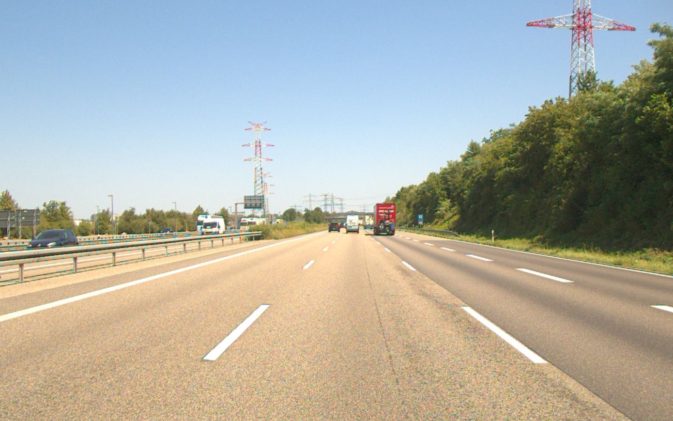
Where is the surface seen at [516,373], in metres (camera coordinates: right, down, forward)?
(1.91, 1.65, 8.19)

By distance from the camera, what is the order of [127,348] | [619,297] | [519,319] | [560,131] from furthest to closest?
[560,131]
[619,297]
[519,319]
[127,348]

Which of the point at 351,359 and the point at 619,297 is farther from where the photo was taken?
the point at 619,297

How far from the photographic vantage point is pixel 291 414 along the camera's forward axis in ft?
21.1

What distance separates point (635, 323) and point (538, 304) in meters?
3.21

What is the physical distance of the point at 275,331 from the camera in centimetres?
1141

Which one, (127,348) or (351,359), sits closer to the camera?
(351,359)

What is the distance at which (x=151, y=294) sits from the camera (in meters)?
17.1

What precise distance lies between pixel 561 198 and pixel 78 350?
4676 cm

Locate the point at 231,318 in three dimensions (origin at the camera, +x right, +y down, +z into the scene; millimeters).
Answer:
(-1745, 1704, 13055)

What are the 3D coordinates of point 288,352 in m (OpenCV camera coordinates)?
(-0.58, 1.66, 9.64)

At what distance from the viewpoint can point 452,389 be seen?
744cm

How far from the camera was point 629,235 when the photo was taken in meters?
39.3

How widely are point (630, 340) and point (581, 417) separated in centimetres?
456

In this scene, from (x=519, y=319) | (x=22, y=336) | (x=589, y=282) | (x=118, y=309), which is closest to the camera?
(x=22, y=336)

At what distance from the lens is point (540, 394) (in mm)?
7291

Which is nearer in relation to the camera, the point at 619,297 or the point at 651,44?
the point at 619,297

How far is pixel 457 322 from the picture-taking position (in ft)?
41.0

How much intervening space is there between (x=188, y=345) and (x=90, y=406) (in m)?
3.35

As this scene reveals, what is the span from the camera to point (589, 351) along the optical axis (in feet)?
31.5

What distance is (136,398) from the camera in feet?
23.3

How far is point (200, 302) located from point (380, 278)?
8.02 m

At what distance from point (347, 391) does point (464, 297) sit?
988 centimetres
